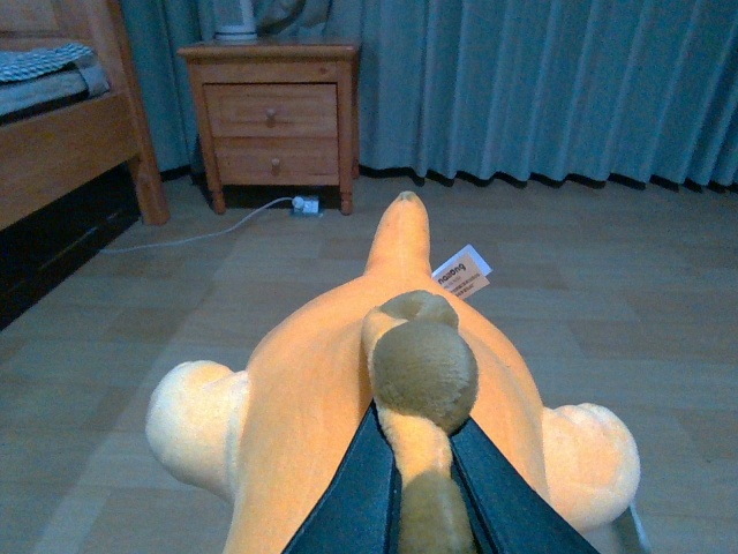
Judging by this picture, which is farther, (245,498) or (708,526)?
(708,526)

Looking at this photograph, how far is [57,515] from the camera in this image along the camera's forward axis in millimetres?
637

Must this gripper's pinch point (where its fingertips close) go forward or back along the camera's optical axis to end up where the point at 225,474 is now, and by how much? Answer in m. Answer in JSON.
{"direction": "forward", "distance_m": 0.050}

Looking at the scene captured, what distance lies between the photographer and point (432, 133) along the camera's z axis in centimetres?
161.2

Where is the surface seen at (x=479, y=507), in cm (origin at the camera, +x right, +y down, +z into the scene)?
(1.6, 3.2, 6.5)

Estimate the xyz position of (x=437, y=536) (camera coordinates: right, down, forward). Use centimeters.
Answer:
(1.0, 3.7, 6.5)

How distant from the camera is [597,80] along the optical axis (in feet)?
5.01

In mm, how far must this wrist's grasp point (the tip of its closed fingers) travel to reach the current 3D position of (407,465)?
30

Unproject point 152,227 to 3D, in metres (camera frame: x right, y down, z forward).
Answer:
(-0.638, -0.158, 1.350)

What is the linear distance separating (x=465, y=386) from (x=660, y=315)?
1151mm

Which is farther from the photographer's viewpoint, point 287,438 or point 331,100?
point 331,100

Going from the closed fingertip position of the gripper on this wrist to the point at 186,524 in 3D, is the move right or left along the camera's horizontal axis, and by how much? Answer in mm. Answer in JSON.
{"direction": "left", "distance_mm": 257}

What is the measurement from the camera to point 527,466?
11.2cm

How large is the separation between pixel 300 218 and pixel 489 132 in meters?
0.73

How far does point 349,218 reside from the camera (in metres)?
1.39

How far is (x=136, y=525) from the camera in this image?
622 millimetres

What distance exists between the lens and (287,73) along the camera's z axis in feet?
4.05

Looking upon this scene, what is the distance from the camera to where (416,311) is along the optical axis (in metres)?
0.10

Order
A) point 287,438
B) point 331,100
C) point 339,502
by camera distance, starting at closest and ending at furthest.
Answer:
1. point 339,502
2. point 287,438
3. point 331,100

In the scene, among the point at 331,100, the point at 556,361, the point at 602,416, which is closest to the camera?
the point at 602,416

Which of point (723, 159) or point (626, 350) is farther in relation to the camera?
point (723, 159)

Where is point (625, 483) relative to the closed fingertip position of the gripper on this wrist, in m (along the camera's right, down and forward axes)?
(0.082, 0.048, 0.058)

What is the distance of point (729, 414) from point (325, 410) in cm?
95.5

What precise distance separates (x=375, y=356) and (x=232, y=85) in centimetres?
134.4

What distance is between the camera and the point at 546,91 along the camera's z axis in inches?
60.89

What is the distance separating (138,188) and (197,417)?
1311 mm

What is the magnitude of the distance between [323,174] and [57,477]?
99.7 cm
